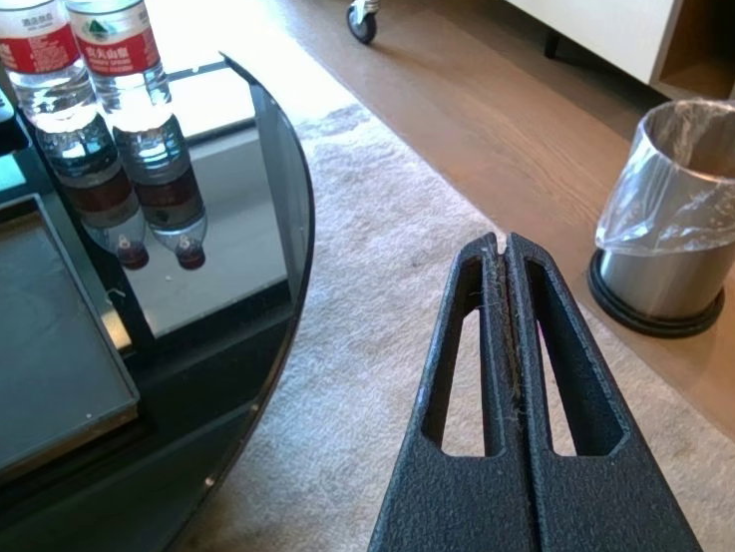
When you look at this photo, can you tell me which of the two, the spot at (718, 277) or the spot at (338, 97), is positioned farther away from the camera that took it?
=> The farther one is the spot at (338, 97).
Camera distance of the spot at (675, 32)?
=> That's 1.22 meters.
Check whether the spot at (456, 191) lies at a greater depth than the spot at (96, 442).
=> Yes
